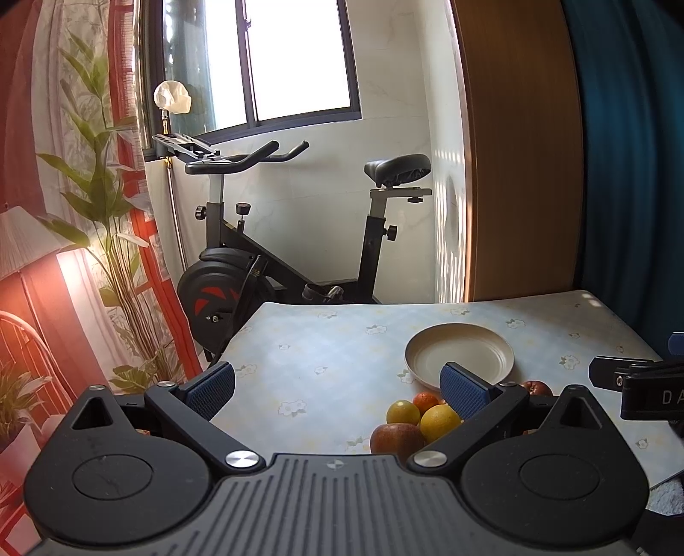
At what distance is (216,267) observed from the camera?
3.770 ft

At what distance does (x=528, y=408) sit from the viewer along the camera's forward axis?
83 mm

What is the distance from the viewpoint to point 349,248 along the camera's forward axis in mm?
1377

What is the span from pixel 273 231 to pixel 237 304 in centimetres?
38.6

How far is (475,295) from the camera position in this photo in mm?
756

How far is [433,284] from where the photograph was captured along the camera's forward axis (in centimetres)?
141.4

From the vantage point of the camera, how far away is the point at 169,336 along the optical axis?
34.36 inches

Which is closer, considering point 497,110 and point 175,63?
point 497,110

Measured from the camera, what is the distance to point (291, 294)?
1.178m

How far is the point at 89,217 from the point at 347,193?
96.8 cm

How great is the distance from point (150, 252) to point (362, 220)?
84.1cm

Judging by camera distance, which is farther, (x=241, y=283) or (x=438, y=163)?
(x=241, y=283)

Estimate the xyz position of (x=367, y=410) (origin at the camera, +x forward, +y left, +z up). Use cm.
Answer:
(46.4, -4.7, -18.4)

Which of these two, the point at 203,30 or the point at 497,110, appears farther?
the point at 203,30

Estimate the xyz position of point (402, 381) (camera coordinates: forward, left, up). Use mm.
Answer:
(511, -108, -152)

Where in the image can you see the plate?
(459, 356)

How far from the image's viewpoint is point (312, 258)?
1.413 m

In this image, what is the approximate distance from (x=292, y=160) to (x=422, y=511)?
4.407 feet
